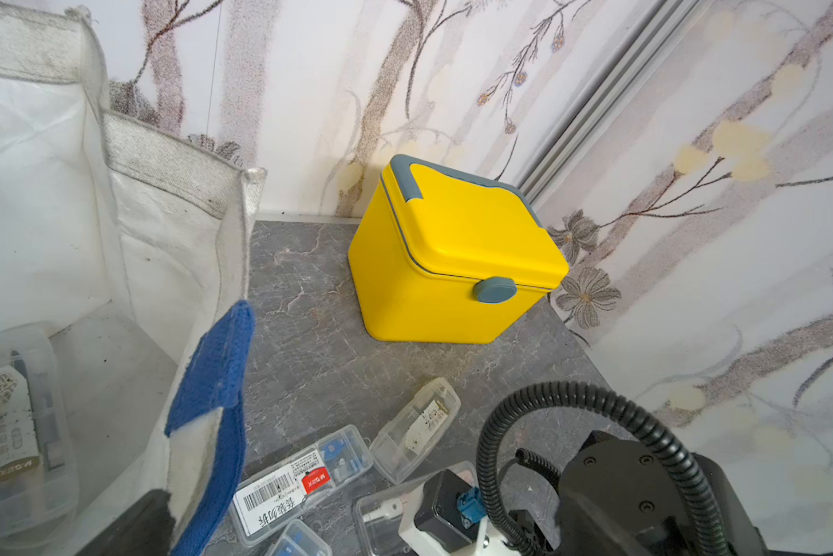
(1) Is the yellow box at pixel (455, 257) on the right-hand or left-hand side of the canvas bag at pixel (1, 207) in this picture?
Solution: Right
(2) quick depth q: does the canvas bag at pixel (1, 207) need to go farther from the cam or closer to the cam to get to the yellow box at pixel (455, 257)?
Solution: Farther
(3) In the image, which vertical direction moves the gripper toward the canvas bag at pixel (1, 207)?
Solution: Up
